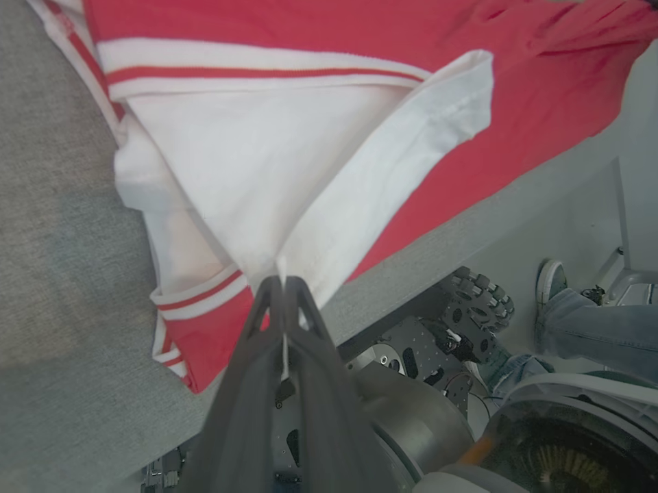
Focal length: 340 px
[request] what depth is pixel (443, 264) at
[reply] 26.8 centimeters
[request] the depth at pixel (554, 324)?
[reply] 88.3 centimeters
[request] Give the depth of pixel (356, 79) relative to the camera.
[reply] 16.5 centimeters
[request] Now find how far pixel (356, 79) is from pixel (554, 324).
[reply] 94.7 centimeters
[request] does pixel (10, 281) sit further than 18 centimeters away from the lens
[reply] no
